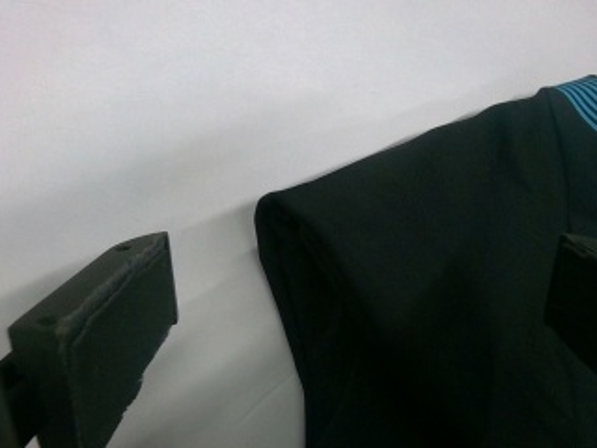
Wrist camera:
Along the viewing direction, how far away is the spot at pixel [263, 406]? (in cm) Return JSON. -> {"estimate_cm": 11.0}
What's the camera's distance to the spot at pixel [236, 159]? (in cm) Return JSON. -> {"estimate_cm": 14.4}
distance from camera to the spot at pixel [135, 415]? (in cm) Return JSON. -> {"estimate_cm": 10.2}
